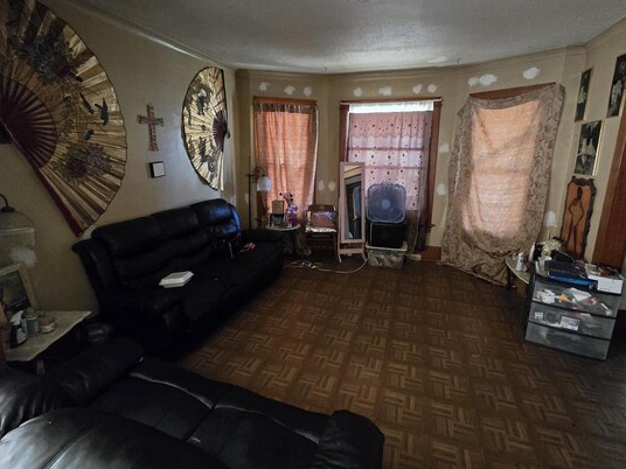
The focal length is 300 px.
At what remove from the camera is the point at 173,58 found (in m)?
2.96

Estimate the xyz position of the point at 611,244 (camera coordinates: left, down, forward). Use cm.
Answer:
(-234, 7, 224)

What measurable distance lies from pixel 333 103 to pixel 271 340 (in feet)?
10.4

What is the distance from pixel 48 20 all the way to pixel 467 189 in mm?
3970

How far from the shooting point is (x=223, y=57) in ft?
11.0

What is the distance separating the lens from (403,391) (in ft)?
6.37

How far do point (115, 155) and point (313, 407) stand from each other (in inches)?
93.3

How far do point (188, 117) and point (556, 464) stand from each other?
12.6ft

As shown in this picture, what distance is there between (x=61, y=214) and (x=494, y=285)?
4030 millimetres

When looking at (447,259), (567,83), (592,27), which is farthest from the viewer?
(447,259)

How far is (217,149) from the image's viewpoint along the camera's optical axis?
3739 mm

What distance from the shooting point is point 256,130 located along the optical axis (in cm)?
407

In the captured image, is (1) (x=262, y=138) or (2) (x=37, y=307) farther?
(1) (x=262, y=138)

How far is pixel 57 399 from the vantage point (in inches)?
38.4

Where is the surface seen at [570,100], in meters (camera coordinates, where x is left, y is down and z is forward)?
(-2.50, -1.30, 2.74)

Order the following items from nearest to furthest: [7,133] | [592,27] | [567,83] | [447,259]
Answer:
1. [7,133]
2. [592,27]
3. [567,83]
4. [447,259]

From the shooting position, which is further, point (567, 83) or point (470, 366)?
point (567, 83)

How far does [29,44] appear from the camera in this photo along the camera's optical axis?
74.3 inches

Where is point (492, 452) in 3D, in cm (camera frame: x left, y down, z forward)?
(-91, 110, 154)

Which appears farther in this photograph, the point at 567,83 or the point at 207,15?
the point at 567,83

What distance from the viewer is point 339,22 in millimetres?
2226

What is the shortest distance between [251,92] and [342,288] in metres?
2.78

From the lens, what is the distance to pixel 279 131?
408 centimetres
